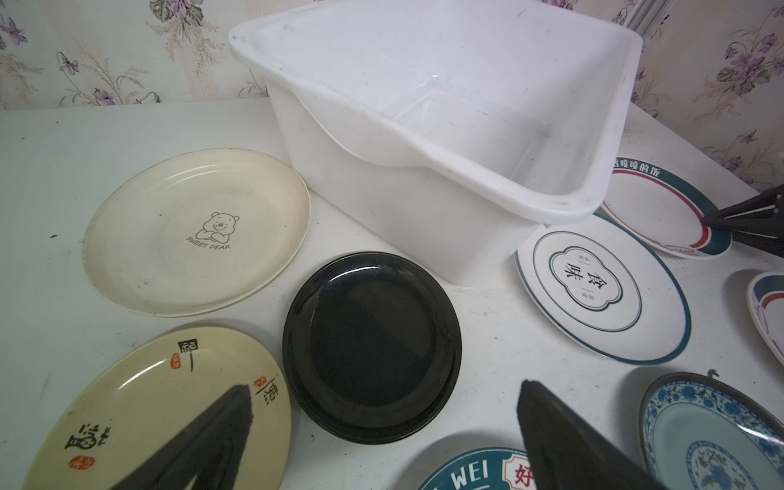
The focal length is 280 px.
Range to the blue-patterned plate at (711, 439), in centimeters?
approximately 23 centimeters
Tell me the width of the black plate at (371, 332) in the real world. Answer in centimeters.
approximately 15 centimeters
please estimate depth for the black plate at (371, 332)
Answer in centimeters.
approximately 25 centimeters
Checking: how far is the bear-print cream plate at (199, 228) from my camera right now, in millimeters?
approximately 297 millimeters
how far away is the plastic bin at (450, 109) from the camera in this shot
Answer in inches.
approximately 19 inches
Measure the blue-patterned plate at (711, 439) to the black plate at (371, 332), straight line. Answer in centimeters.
approximately 29 centimeters
